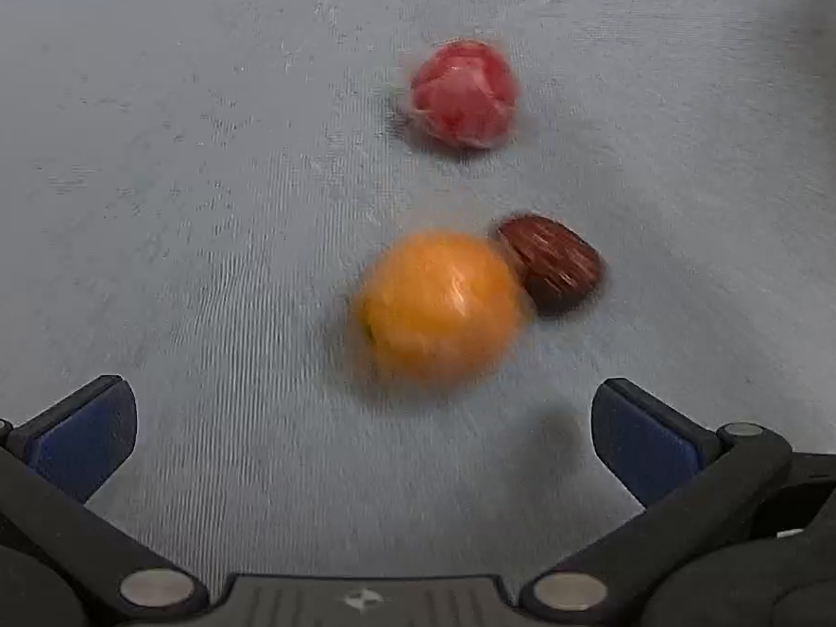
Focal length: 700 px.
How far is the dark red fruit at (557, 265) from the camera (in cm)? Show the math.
Real size ≈ 2.6 cm
Edges: (524, 213), (581, 303)
Apparent size = √((581 - 524)² + (303 - 213)²) = 107 px
Depth = focal length · real size / apparent size = 700 · 2.6 / 107 = 17.0 cm
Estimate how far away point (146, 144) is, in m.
0.22
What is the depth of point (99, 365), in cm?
17.9
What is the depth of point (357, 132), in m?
0.21
